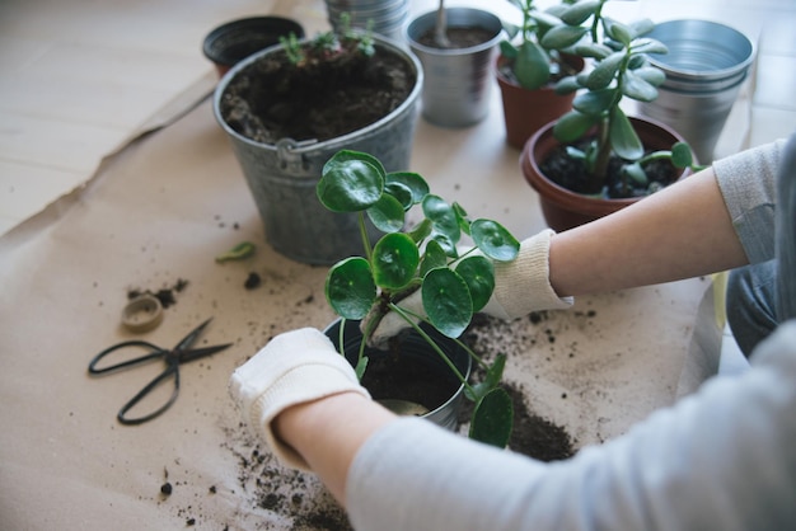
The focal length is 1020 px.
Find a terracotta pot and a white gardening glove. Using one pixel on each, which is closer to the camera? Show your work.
Terracotta pot: at (574, 202), depth ~ 117.3 cm
White gardening glove: at (507, 290), depth ~ 101.3 cm
Comparison: 101.3 < 117.3
Closer: white gardening glove
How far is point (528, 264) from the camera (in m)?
1.004
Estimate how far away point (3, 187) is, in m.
1.458
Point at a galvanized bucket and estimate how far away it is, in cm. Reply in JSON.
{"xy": [303, 170], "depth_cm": 119.0}
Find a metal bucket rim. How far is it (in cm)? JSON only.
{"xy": [329, 141], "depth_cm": 116.5}
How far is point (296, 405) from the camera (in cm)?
87.7
